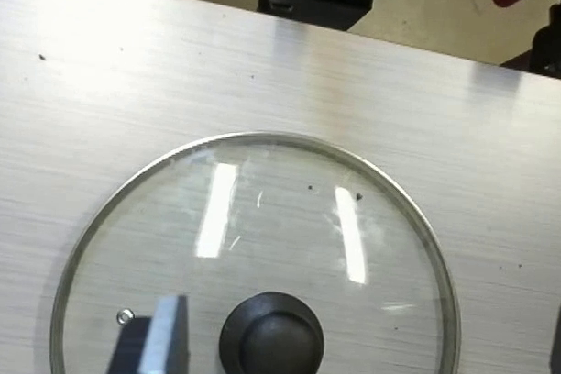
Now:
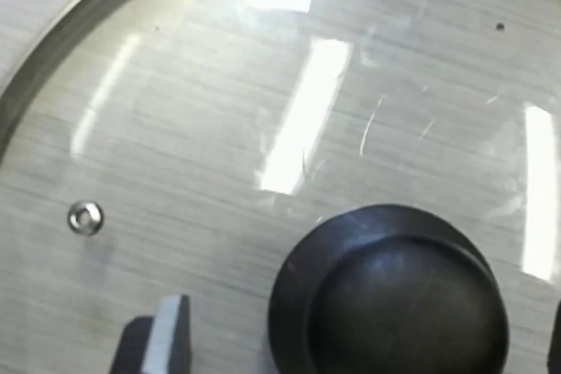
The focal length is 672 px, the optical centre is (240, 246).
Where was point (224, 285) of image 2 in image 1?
[195, 335]
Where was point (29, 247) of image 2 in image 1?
[97, 332]
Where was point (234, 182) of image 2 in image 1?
[193, 284]
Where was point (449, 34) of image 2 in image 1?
[286, 194]
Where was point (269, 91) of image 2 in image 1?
[203, 236]
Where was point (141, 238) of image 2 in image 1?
hidden
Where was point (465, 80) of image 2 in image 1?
[296, 216]
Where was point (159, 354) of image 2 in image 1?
on the gripper
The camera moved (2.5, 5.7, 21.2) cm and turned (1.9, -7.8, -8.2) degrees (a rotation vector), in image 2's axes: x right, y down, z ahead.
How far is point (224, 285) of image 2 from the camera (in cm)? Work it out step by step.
In image 1: (195, 335)
Lens distortion: small
Corrected for the turn = (195, 335) rotated by (-1.9, 7.8, 8.2) degrees = (272, 357)
Disparity in y = 357 - 285 = 72 px
Pixels from centre = 357 - 246 = 111 px
Depth = (focal length * move down - pixels from centre * move ahead) / disparity = (672 * 5.7 - 111 * 21.2) / 72 = (3830.4 - 2353.2) / 72 = 1477.2 / 72 = 20.5 cm
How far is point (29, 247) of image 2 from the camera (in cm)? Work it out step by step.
In image 1: (97, 332)
Lens distortion: small
Corrected for the turn = (97, 332) rotated by (-1.9, 7.8, 8.2) degrees = (178, 338)
Disparity in x = 178 - 29 = 149 px
Pixels from centre = 178 - 240 = -62 px
Depth = (focal length * move right - pixels from centre * move ahead) / disparity = (672 * 2.5 - (-62) * 21.2) / 149 = (1680 - (-1314.4)) / 149 = 2994.4 / 149 = 20.1 cm
